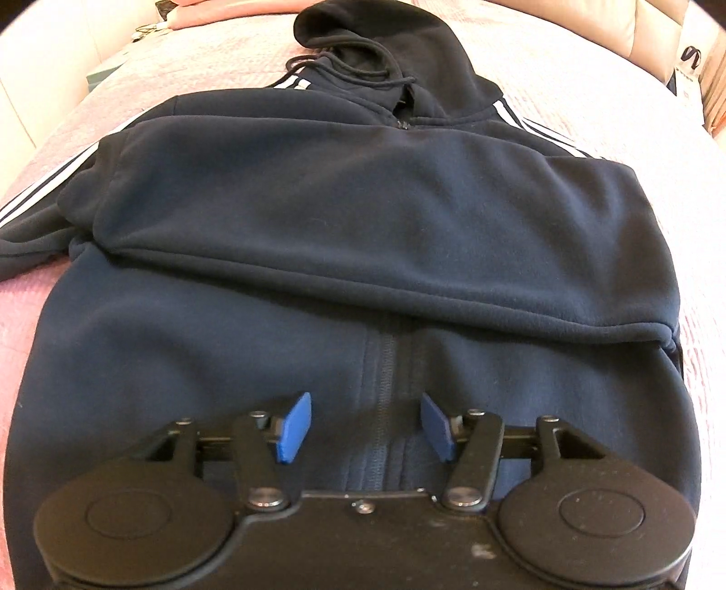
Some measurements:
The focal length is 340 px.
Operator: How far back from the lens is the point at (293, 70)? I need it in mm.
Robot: 282
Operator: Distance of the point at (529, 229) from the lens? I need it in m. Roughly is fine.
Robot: 0.21
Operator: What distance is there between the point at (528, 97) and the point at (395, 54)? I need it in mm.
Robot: 183
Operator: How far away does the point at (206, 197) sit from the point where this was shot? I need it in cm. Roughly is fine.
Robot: 20
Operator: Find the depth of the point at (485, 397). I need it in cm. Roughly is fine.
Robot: 16
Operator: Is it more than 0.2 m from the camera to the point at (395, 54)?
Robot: yes
